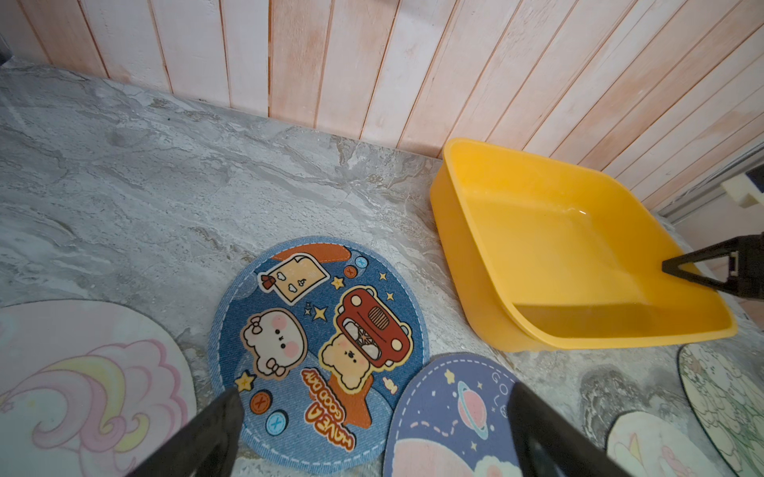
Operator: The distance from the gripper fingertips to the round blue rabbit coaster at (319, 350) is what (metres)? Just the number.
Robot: 0.134
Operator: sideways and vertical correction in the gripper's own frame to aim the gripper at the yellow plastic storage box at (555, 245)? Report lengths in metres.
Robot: 0.263 right, 0.091 down
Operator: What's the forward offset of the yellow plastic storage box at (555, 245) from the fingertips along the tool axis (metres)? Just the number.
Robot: 0.284
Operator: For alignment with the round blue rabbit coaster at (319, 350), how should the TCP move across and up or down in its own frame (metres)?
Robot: 0.045 left, 0.083 down
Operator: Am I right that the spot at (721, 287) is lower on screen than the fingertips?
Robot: no
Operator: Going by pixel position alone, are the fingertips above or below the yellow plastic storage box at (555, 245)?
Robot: below
